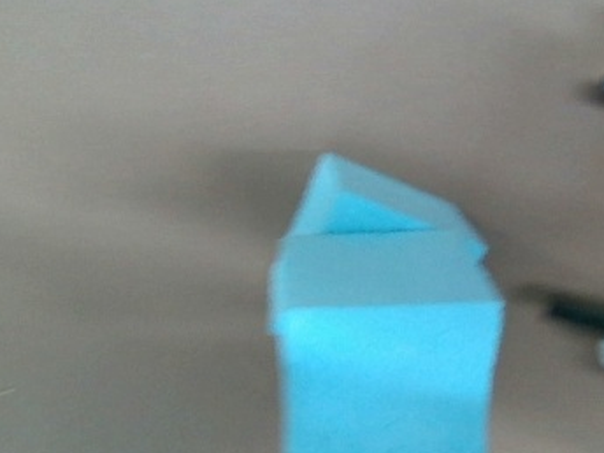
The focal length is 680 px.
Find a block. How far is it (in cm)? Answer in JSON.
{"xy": [385, 318], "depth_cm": 19.1}
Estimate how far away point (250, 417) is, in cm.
34.0
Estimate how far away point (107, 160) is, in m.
0.29
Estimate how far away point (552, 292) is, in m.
0.33
